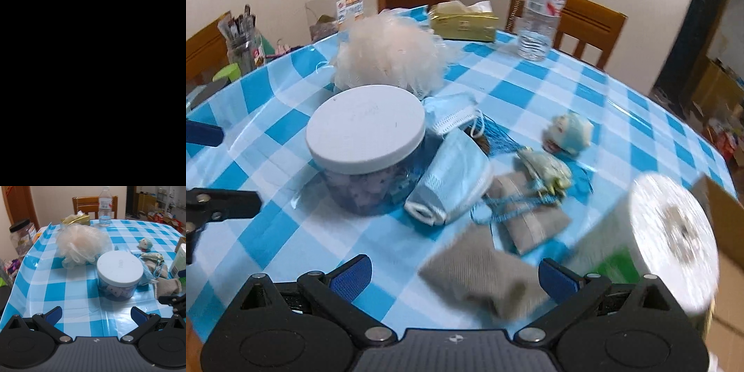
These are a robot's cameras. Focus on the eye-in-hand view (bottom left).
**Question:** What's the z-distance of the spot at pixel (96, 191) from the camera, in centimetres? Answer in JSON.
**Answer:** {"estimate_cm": 145.0}

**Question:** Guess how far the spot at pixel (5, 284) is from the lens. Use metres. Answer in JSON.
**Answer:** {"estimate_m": 0.207}

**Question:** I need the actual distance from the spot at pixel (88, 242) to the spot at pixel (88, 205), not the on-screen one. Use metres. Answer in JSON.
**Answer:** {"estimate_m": 0.749}

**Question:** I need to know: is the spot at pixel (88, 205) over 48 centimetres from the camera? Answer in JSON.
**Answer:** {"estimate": true}

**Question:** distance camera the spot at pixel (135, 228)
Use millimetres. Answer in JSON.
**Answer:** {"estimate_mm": 504}

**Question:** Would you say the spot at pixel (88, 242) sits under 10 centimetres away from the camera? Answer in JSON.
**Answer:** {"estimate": false}

